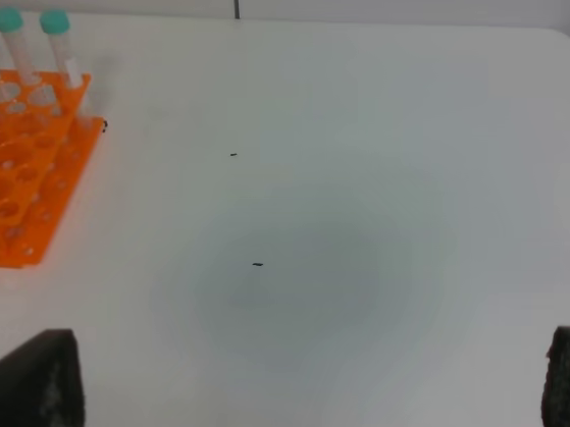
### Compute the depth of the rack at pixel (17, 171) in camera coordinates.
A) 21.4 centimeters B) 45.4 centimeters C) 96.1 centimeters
B

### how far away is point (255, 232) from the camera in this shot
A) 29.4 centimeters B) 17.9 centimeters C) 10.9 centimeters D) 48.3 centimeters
D

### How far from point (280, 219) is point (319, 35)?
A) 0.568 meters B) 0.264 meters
B

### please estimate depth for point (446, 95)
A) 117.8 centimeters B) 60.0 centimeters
B

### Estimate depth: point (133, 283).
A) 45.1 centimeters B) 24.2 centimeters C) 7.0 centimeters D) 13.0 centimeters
A

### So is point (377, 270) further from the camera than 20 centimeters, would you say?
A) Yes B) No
A

